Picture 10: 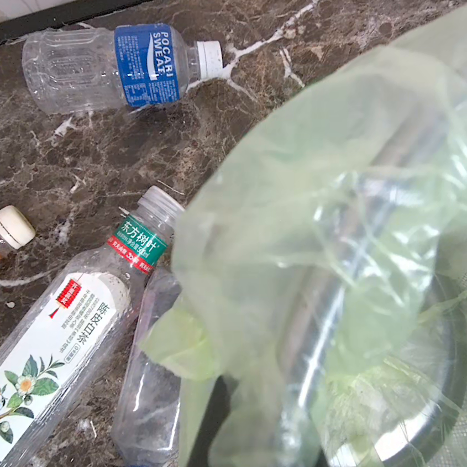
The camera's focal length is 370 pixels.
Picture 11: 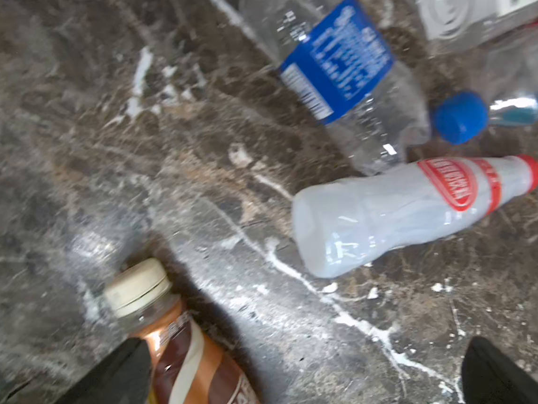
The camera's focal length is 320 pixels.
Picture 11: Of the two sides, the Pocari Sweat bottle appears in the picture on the right.
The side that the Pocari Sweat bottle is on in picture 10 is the left.
